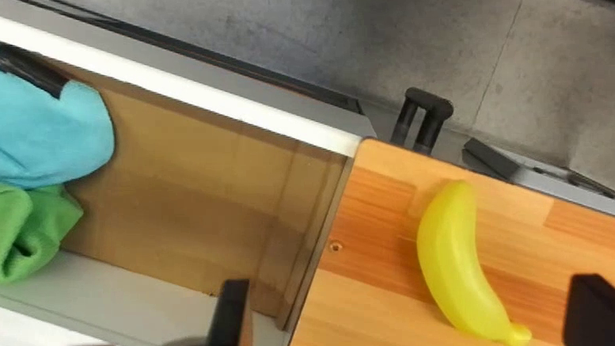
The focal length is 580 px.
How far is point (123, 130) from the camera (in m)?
0.44
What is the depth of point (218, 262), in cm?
47.1
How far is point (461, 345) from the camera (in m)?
0.35
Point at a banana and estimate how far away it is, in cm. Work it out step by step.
Location: (466, 298)
Opposite edges: (434, 198), (490, 339)
Size in the image = √((490 − 434)² + (339 − 198)²) = 152 px
Physical size ≈ 9.1 cm
Depth = focal length × physical size ÷ size in the image = 580 × 9.1 ÷ 152 = 34.7 cm
